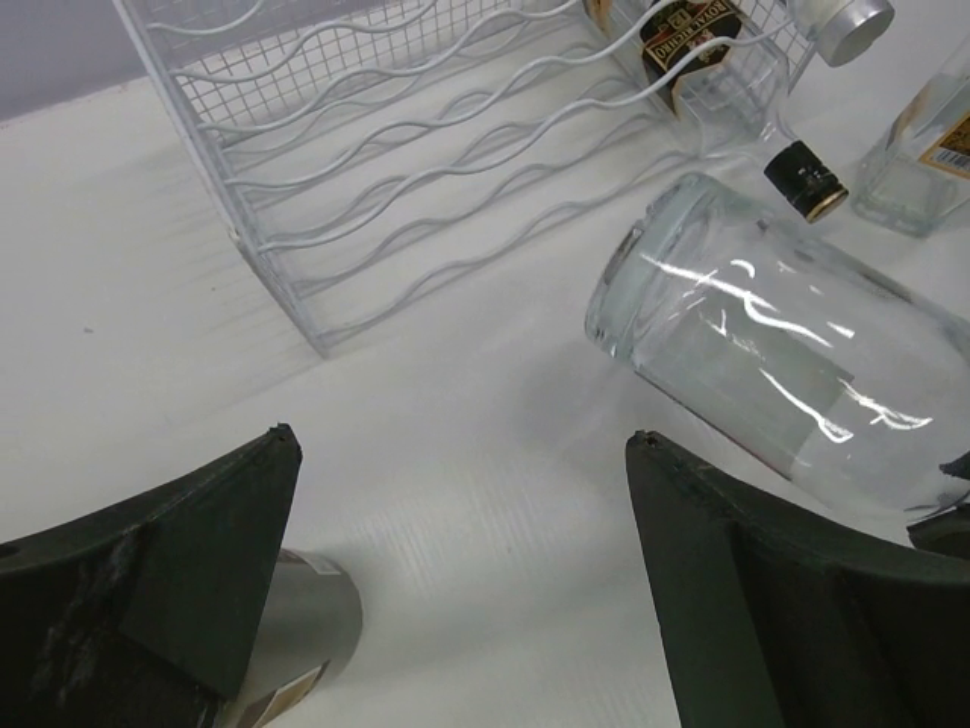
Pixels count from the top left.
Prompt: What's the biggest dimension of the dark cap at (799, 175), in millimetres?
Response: Around 48 mm, longest side.

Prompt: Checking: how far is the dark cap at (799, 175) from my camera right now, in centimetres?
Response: Somewhere near 37.6 cm.

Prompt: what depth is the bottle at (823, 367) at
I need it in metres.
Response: Maybe 0.223 m.

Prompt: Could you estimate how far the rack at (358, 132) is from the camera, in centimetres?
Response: Its depth is about 45.2 cm.

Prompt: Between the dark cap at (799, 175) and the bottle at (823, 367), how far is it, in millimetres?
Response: Looks like 210 mm.

